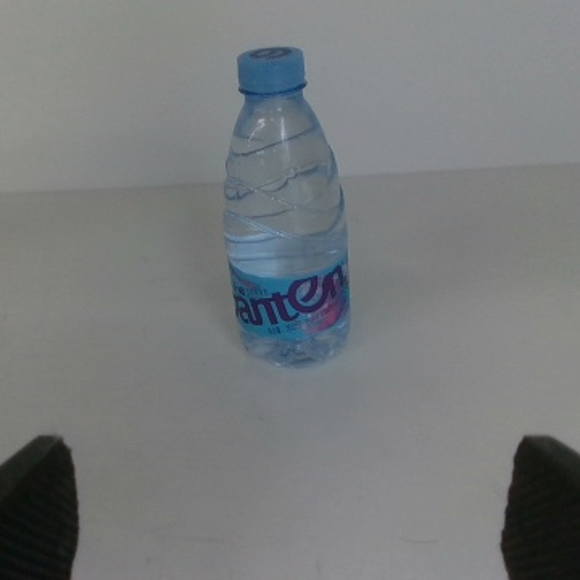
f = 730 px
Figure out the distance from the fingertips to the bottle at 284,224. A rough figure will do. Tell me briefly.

The gap from the gripper tips to the bottle at 284,224 is around 247 mm.

